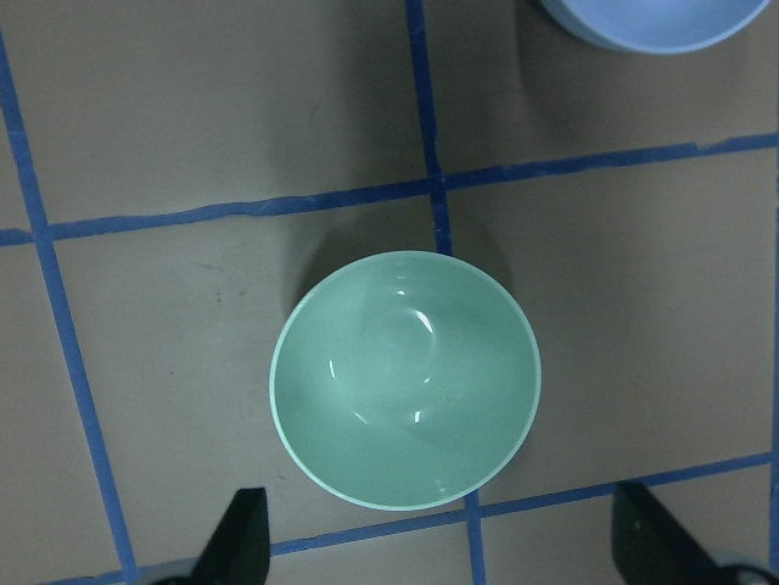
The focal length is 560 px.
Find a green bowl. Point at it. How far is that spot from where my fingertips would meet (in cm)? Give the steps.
Where the fingertips would meet: pixel (436, 497), depth ~ 16.0 cm
Green bowl: pixel (407, 365), depth ~ 37.0 cm
Ahead = object depth - fingertip depth = 37.0 - 16.0 = 21.0 cm
Right of the fingertips ~ -0.3 cm
Down from the fingertips ~ -1.1 cm
Total distance = sqrt(ahead**2 + right**2 + down**2) = sqrt(21.0**2 + (-0.3)**2 + (-1.1)**2) = 21.0 cm
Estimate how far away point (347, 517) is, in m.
0.40
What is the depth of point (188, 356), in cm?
36.2
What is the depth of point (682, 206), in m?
0.38
